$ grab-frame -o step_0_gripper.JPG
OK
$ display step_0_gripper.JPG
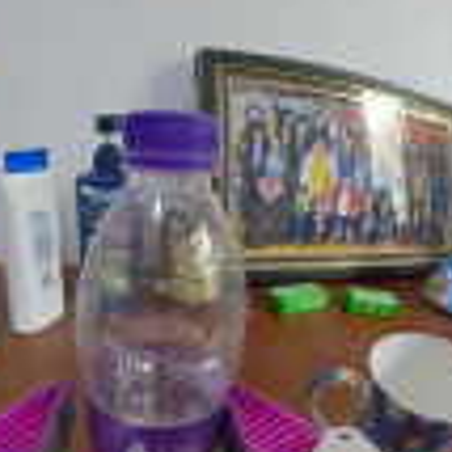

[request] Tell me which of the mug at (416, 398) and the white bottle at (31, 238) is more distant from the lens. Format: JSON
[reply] {"value": "white bottle"}
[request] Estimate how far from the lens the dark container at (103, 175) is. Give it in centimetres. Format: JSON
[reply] {"value_cm": 39.1}
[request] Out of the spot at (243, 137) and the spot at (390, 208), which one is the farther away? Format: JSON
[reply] {"value": "spot at (390, 208)"}
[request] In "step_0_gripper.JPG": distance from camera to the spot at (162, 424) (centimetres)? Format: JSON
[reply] {"value_cm": 10.3}
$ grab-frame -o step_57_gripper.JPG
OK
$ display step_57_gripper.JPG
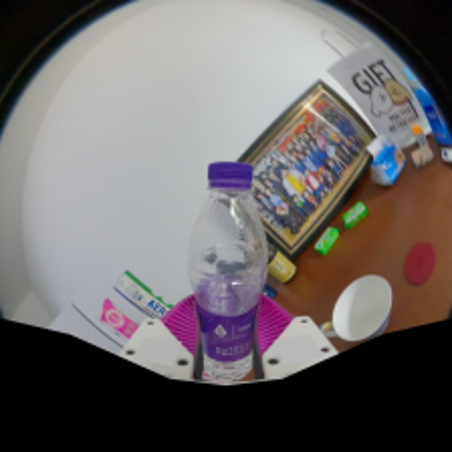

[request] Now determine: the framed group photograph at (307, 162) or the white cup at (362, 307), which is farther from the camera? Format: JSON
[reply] {"value": "framed group photograph"}
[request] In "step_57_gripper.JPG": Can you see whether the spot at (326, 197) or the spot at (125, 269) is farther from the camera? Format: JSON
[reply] {"value": "spot at (125, 269)"}
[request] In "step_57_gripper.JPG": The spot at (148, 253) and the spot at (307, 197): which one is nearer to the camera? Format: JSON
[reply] {"value": "spot at (307, 197)"}
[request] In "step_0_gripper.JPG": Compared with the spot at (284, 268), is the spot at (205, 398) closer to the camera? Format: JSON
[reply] {"value": true}
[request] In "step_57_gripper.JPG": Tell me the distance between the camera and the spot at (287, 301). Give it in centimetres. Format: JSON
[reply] {"value_cm": 43.0}
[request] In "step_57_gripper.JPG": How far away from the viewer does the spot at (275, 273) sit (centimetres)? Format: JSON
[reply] {"value_cm": 47.3}
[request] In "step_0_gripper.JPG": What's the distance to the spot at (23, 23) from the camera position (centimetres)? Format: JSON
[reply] {"value_cm": 45.1}
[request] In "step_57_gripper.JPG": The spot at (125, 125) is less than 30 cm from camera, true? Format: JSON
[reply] {"value": false}
